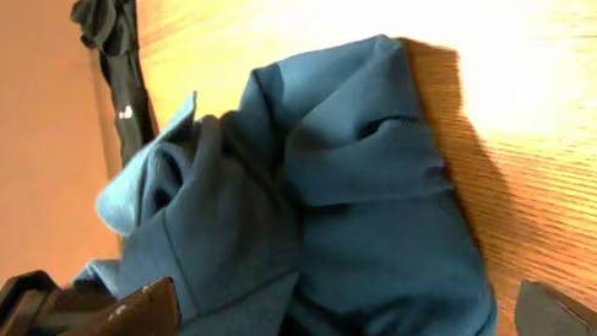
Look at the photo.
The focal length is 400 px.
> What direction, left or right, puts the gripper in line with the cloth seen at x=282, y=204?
Should be left.
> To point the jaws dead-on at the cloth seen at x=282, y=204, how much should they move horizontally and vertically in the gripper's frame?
Go 4.3 centimetres left and 5.0 centimetres down.
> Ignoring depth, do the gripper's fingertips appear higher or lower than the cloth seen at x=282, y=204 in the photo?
In the photo, the gripper's fingertips appear lower than the cloth seen at x=282, y=204.
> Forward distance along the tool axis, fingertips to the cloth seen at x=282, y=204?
12.1 centimetres ahead.
